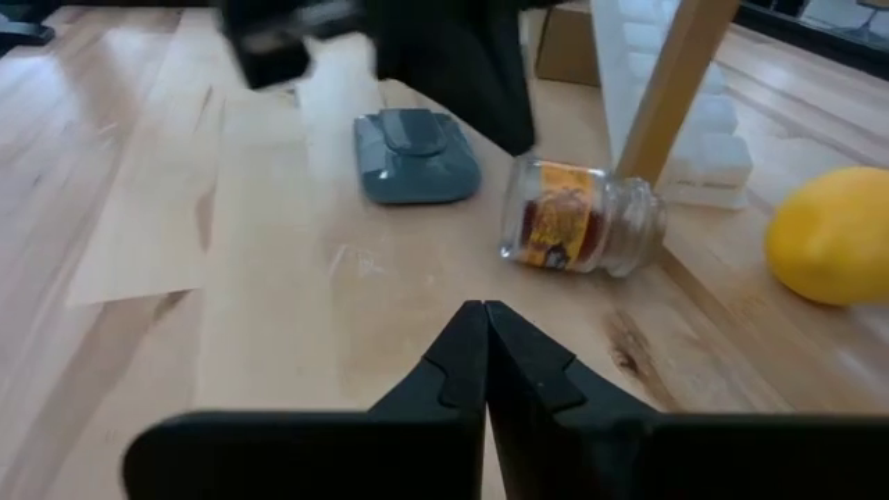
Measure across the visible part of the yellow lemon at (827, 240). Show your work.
Actual size ~ 5.1 cm
Edge pixels: (827, 172), (827, 303)
Size in the image = 303 - 172 = 131 px
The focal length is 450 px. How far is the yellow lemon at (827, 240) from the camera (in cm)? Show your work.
Distance from the camera = focal length * actual size / size in the image = 450 * 5.1 / 131 = 17.5 cm
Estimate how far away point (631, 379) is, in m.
0.15
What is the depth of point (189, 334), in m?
0.15
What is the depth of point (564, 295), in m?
0.18
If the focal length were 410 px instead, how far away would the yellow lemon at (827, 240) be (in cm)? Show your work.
Distance from the camera = focal length * actual size / size in the image = 410 * 5.1 / 131 = 16.0 cm
